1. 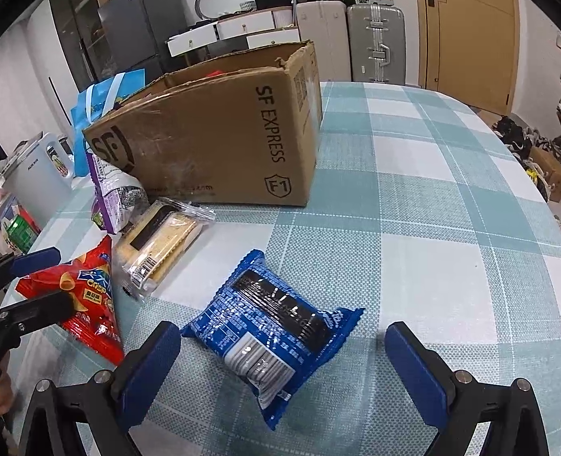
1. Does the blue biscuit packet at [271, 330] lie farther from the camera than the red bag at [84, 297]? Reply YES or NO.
NO
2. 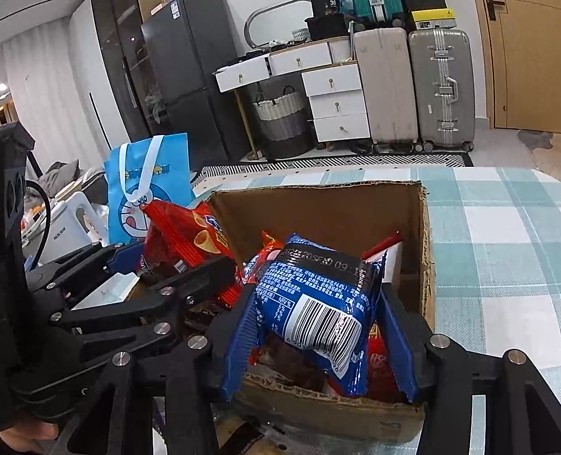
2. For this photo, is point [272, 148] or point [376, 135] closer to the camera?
Looking at point [272, 148] and point [376, 135], what sits nearer the lens is point [376, 135].
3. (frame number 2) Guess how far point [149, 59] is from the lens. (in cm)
From the lens, point [149, 59] is about 232.3 cm away.
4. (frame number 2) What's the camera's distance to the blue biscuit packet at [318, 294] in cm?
From where the picture was taken, the blue biscuit packet at [318, 294] is about 10.9 cm away.
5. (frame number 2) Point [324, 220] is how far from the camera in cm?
The distance between the lens and point [324, 220] is 25.2 cm.
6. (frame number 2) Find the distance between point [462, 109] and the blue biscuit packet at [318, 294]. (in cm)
Point [462, 109] and the blue biscuit packet at [318, 294] are 215.1 cm apart.
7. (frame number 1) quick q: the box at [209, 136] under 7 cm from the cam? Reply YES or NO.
NO
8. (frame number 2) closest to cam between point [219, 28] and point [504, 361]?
Of point [504, 361] and point [219, 28], the one nearer the lens is point [504, 361].
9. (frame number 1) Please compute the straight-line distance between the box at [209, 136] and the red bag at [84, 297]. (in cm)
The segment joining the box at [209, 136] and the red bag at [84, 297] has a length of 14.6 cm.
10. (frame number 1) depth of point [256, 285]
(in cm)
Point [256, 285] is at a depth of 12.4 cm.
